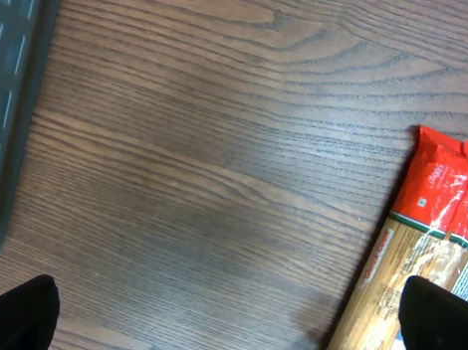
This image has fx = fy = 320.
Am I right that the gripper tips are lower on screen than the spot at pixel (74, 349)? no
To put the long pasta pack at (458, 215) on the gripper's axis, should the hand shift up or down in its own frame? down
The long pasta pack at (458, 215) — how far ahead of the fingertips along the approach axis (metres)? approximately 0.110 m
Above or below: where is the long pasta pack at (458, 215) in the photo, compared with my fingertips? above
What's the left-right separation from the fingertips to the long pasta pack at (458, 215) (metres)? right 0.155 m
